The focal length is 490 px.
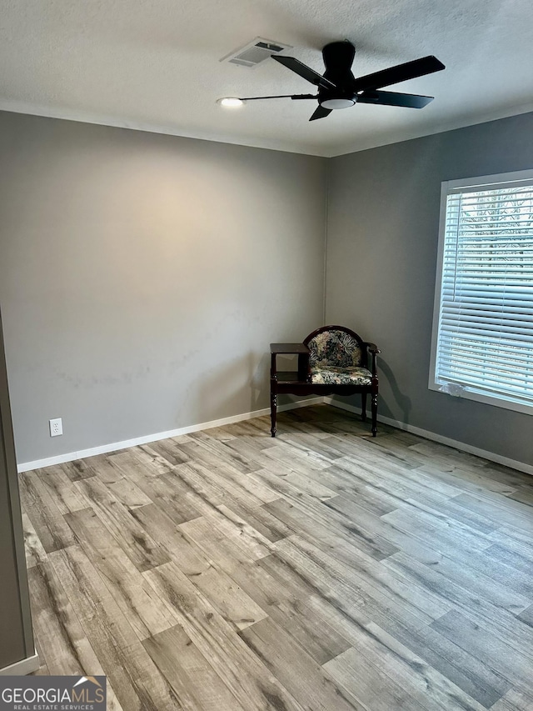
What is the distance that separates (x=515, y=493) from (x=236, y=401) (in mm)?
2373

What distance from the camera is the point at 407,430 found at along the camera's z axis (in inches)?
169

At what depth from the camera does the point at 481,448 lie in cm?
375

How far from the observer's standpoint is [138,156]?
3.66 meters

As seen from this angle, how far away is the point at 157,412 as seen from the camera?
4.05 meters

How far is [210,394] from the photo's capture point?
4328 millimetres

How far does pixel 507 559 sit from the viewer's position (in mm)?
2510

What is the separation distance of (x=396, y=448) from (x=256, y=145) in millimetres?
2819

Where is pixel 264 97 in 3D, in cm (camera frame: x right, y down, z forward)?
(-1, -159, 301)

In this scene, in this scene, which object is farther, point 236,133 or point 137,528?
point 236,133

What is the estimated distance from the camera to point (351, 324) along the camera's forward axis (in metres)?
4.74

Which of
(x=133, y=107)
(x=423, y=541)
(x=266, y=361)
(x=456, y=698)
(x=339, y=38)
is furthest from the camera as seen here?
(x=266, y=361)

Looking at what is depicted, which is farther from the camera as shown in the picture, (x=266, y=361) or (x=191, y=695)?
(x=266, y=361)

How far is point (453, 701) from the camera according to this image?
1.70 m

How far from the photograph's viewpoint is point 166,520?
286 centimetres

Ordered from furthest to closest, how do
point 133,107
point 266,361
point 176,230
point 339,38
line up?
point 266,361 → point 176,230 → point 133,107 → point 339,38

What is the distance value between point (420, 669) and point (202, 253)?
3231 mm

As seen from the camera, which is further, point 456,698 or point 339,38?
point 339,38

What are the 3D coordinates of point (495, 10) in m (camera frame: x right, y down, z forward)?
(0.93, -1.39, 1.97)

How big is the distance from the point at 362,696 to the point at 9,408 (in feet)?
5.23

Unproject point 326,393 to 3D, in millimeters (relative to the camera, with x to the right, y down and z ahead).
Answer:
(509, 316, 4109)

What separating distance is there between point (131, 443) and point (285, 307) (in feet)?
6.19

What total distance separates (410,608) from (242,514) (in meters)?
1.10
